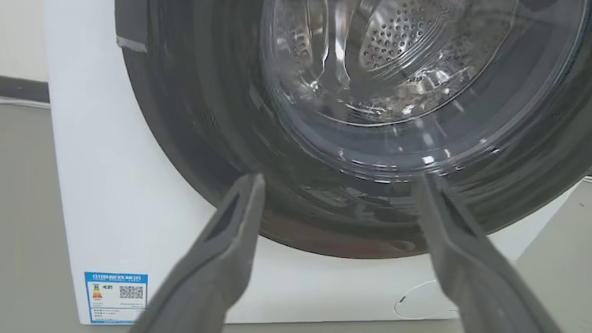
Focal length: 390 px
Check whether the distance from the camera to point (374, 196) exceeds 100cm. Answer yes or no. No.
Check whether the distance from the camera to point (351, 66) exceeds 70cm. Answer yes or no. No.
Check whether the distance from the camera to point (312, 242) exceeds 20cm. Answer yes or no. Yes.
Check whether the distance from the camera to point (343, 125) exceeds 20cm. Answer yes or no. Yes.
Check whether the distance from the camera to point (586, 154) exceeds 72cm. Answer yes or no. No.
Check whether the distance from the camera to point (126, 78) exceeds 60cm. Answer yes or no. No.
